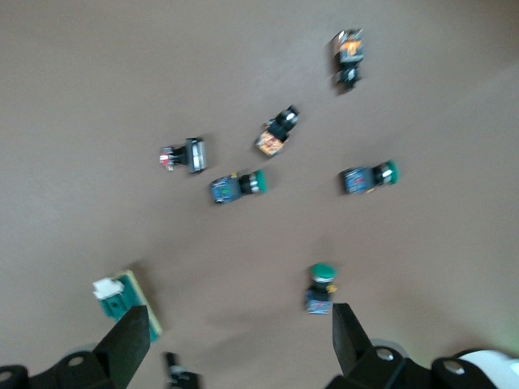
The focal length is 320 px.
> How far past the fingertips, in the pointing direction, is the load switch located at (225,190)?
Roughly 0.300 m ahead of the tips.
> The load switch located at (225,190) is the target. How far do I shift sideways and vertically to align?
0.038 m left and 0.034 m up to line up with the load switch located at (225,190).
